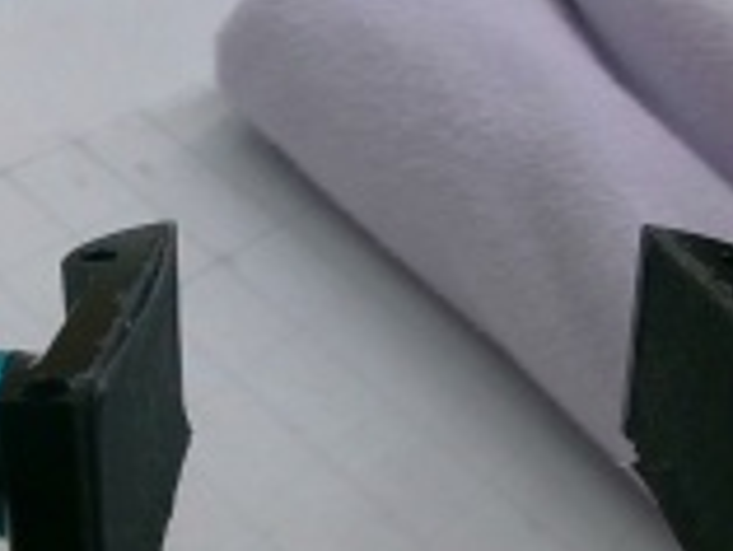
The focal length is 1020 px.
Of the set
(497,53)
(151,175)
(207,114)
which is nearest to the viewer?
(497,53)

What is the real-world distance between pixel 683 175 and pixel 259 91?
91 millimetres

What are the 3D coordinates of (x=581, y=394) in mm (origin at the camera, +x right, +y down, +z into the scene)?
(39, 22, 190)

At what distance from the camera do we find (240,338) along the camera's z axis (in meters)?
0.201

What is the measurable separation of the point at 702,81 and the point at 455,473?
0.094 m

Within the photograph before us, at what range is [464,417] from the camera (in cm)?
20.0

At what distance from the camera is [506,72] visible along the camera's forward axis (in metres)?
0.202

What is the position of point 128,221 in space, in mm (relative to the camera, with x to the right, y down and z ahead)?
(-51, -12, 215)

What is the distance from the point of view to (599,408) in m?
0.188

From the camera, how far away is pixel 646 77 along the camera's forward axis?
21.7 cm

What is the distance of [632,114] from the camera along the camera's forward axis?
8.20 inches

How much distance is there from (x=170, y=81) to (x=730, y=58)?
0.431ft

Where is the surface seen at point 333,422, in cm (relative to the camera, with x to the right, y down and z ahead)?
(-0.6, 2.8, 19.2)

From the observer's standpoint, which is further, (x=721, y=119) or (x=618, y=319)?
(x=721, y=119)

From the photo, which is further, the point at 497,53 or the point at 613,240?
the point at 497,53

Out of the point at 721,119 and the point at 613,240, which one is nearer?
the point at 613,240

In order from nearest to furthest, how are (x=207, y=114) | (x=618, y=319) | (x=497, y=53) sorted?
(x=618, y=319)
(x=497, y=53)
(x=207, y=114)

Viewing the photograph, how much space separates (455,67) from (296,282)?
0.181 ft

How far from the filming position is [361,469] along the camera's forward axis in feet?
0.610

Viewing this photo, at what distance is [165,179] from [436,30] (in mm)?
69

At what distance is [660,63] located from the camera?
21.5 cm

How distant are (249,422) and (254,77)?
0.261 ft

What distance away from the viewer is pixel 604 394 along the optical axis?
186 millimetres
